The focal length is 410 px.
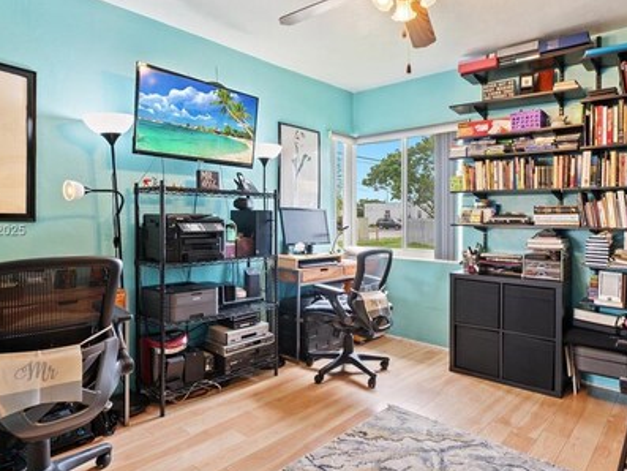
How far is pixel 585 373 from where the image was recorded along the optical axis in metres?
3.00

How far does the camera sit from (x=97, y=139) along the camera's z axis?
2.75 meters

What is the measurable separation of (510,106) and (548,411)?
2.35 m

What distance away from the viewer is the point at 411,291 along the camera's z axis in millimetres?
4212

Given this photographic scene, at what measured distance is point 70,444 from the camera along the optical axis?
2.28 meters

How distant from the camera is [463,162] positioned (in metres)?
3.58

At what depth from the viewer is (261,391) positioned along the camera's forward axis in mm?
2987

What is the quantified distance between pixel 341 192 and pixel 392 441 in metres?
2.88

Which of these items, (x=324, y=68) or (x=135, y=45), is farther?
(x=324, y=68)

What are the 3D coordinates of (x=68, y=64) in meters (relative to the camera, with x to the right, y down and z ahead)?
(-1.51, -1.06, 2.61)

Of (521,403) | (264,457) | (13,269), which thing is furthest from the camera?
(521,403)

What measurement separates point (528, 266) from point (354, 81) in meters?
2.46

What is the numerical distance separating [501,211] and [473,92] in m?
1.11

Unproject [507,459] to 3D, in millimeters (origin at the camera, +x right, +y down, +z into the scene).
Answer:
(1011, 1157, 2113)

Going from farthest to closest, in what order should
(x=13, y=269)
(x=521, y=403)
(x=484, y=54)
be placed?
(x=484, y=54), (x=521, y=403), (x=13, y=269)

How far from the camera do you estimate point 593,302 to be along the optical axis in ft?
9.44

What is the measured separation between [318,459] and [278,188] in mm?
2375

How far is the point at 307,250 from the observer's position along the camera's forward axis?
3952 millimetres

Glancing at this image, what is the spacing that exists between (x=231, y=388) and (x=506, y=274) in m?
2.27

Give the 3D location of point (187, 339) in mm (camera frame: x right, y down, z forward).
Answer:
(-902, 744, 3020)

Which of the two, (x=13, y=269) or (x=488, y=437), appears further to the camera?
(x=488, y=437)

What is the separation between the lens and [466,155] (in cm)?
340
